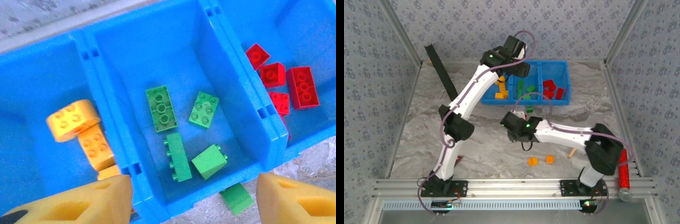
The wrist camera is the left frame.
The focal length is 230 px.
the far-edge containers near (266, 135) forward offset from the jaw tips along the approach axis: 13.7 centimetres
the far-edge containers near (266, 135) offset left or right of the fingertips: 7.8 centimetres to the right
